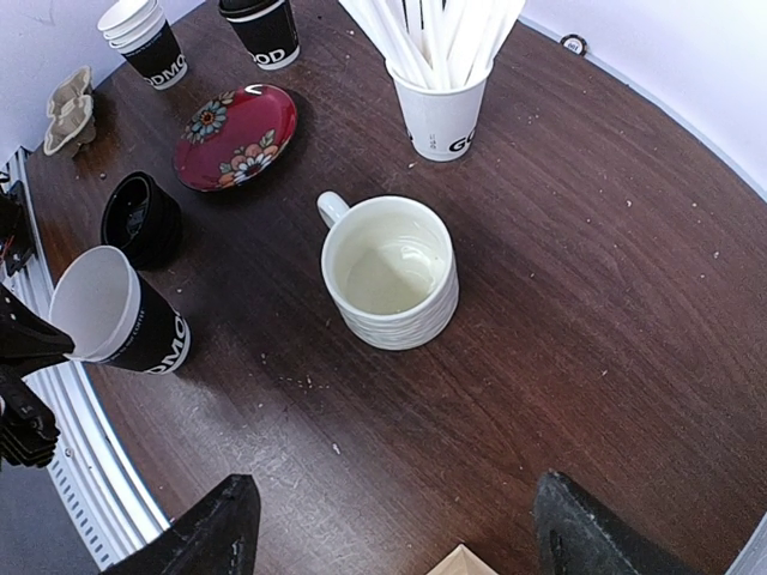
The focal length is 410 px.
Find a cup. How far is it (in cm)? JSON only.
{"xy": [390, 276], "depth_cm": 33.7}
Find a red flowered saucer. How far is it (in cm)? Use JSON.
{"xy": [243, 128], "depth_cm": 43.2}
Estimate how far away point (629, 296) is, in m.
0.325
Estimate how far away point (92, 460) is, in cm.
32.6
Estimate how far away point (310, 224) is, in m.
0.384
